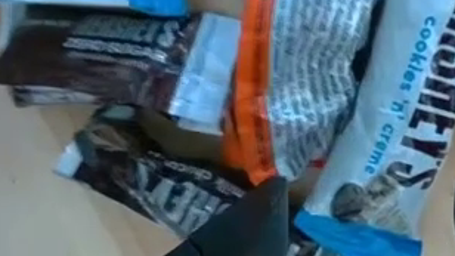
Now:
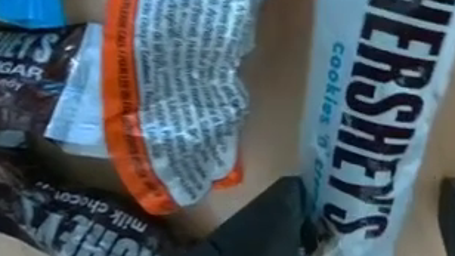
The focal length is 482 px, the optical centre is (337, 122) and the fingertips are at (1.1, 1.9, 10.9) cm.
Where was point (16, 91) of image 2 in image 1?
[145, 71]
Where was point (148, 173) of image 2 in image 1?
[265, 150]
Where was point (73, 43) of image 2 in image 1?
[191, 31]
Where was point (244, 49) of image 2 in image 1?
[361, 44]
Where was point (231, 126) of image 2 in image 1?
[340, 112]
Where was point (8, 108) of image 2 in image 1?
[135, 86]
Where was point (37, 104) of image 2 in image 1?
[159, 83]
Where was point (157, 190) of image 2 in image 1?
[267, 165]
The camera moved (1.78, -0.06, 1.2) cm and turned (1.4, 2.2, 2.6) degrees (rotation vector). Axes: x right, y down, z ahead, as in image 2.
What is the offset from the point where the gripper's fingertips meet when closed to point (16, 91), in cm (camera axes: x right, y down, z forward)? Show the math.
In image 1: (145, 71)
Lens distortion: small
With the camera's turn undone = (145, 71) rotated by (-1.4, -2.2, -2.6) degrees = (122, 91)
Parallax in x = 122 - 16 = 106 px
Pixels from centre = 122 - 337 = -215 px
Depth = (focal length * move right - pixels from centre * move ahead) / parallax = (482 * 1.78 - (-215) * 1.2) / 106 = (857.96 - (-258)) / 106 = 1115.96 / 106 = 10.5 cm
Right of the camera = (x - centre x) * depth / focal length = (16 - 337) * 10.5 / 482 = -7.0 cm
Down from the camera = (y - centre y) * depth / focal length = (91 - 122) * 10.5 / 482 = -0.7 cm
From the fingertips = (right, down, depth) - fingertips = (-7.0, -0.7, 10.5) - (1.1, 1.9, 10.9) = (-8.1, -2.6, -0.4) cm
Would the fingertips close on that exact spot? no
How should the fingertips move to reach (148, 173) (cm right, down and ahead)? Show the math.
In image 1: (265, 150)
Lens distortion: small
With the camera's turn undone = (265, 150) rotated by (-1.4, -2.2, -2.6) degrees = (247, 166)
Parallax in x = 247 - 148 = 99 px
Pixels from centre = 247 - 337 = -90 px
Depth = (focal length * move right - pixels from centre * move ahead) / parallax = (482 * 1.78 - (-90) * 1.2) / 99 = (857.96 - (-108)) / 99 = 965.96 / 99 = 9.8 cm
Right of the camera = (x - centre x) * depth / focal length = (148 - 337) * 9.8 / 482 = -3.8 cm
Down from the camera = (y - centre y) * depth / focal length = (173 - 122) * 9.8 / 482 = 1.0 cm
From the fingertips = (right, down, depth) - fingertips = (-3.8, 1.0, 9.8) - (1.1, 1.9, 10.9) = (-4.9, -0.9, -1.1) cm
Would the fingertips close on that exact spot? maybe
